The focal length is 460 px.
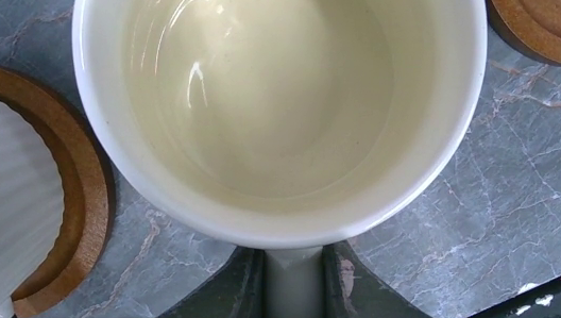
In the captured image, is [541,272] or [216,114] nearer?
[216,114]

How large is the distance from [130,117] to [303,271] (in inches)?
2.08

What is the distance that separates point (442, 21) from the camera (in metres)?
0.109

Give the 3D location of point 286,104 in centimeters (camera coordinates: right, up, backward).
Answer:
(0.2, 1.6, -13.5)

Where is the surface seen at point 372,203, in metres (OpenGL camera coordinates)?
(0.020, -0.010, -0.100)

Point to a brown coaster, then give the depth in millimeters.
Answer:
[80,189], 188 millimeters

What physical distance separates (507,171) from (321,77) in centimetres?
12.4

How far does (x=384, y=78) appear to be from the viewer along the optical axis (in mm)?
129

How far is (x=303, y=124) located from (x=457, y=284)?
13.5 cm

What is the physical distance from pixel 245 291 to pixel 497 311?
0.181 m

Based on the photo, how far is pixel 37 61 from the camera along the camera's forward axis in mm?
190

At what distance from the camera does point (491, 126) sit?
0.674 ft

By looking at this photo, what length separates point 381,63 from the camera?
0.130m

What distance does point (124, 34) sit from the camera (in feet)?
0.358

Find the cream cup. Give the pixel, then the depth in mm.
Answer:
(279,83), 135 mm

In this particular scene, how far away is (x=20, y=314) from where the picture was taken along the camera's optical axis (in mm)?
195

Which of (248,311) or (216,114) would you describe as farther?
(216,114)

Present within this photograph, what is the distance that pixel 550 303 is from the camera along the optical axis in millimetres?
222

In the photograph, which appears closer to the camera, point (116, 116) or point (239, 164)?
point (116, 116)
